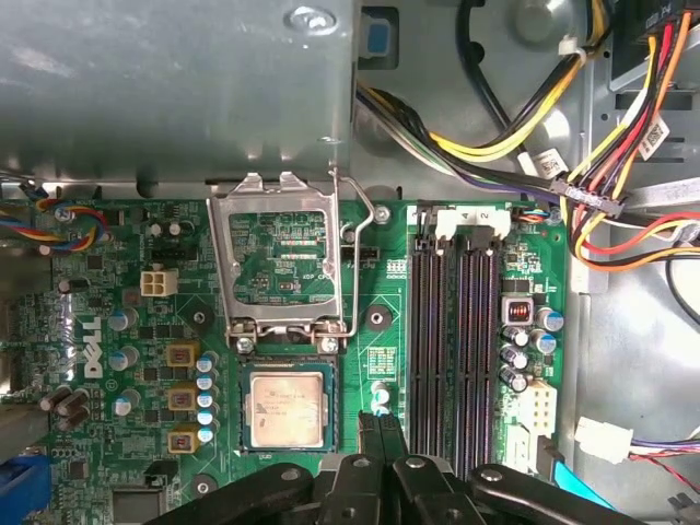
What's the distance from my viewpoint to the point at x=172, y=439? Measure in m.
0.178

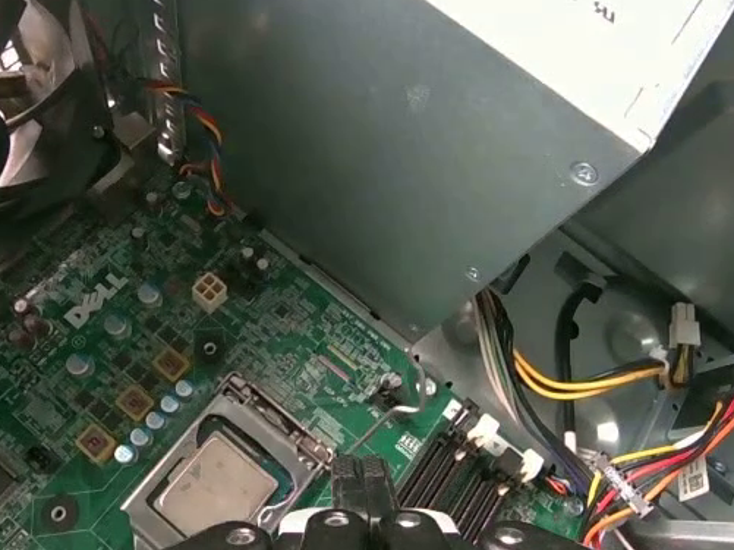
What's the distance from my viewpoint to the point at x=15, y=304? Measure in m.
0.200

